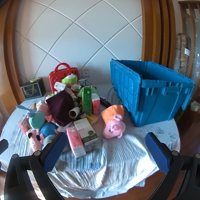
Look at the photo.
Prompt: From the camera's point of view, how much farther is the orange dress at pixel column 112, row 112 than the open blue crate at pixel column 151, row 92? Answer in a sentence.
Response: The orange dress at pixel column 112, row 112 sits 5.8 inches further back.

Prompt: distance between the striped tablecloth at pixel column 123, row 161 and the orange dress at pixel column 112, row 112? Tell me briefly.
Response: Somewhere around 9.9 inches.

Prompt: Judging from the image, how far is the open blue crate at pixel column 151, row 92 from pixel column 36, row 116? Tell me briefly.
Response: approx 22.0 inches

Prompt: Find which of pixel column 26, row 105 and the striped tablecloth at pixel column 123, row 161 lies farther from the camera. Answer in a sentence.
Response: Pixel column 26, row 105 sits farther back.

